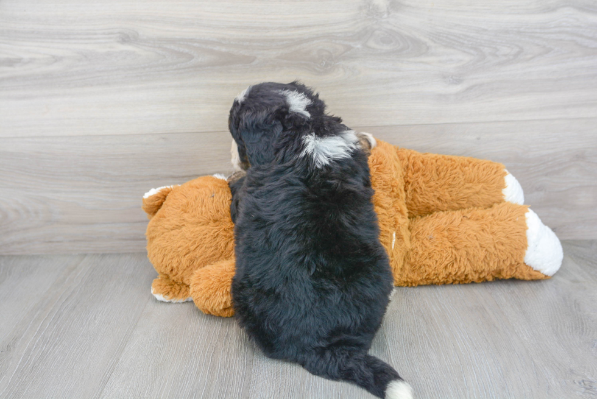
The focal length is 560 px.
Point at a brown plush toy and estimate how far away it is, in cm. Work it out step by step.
Position in the image: (411, 226)
Endpoints: (149, 242), (536, 217)
Apparent size = √((536 - 149)² + (242 - 217)²) = 388 px
Real size ≈ 44.0 cm
Depth = focal length × real size / apparent size = 560 × 44.0 / 388 = 63.5 cm
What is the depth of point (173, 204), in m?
0.646
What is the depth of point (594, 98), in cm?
67.7
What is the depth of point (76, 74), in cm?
67.9
